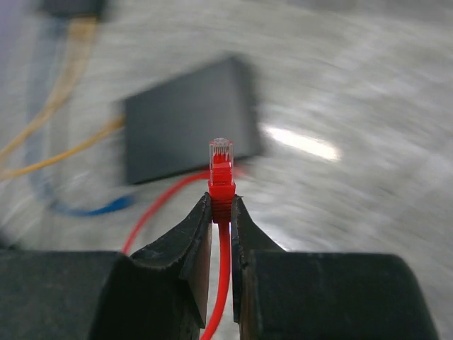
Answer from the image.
Q: Say how far the red plug near (221, 166) is from the switch near (191, 124). Use centimetres. Format: JSON
A: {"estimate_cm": 13}
Q: How wide must the gripper open to fit around the switch near (191, 124)? Use centimetres. Format: JSON
A: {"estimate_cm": 9}
